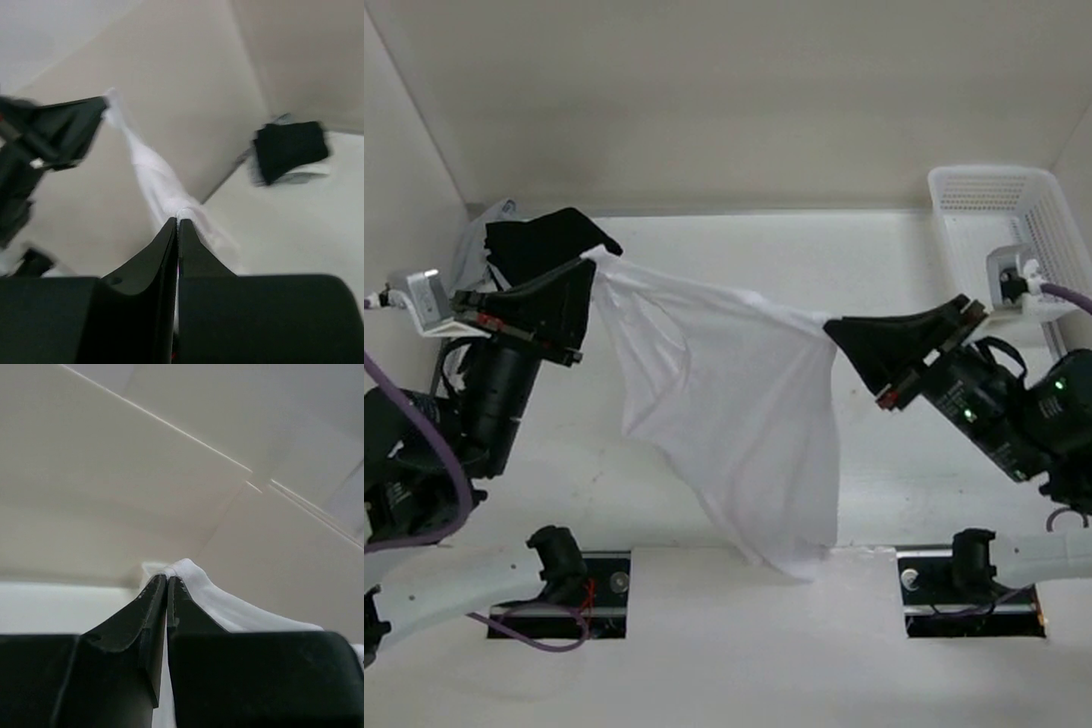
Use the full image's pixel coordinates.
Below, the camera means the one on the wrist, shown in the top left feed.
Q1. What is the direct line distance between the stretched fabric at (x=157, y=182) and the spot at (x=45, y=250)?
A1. 68.7 centimeters

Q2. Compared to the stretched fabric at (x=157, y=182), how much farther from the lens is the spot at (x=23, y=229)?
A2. 52.8 centimeters

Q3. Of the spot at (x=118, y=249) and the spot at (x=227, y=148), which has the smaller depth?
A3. the spot at (x=118, y=249)

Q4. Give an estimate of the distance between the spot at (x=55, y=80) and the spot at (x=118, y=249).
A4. 49.5 centimeters

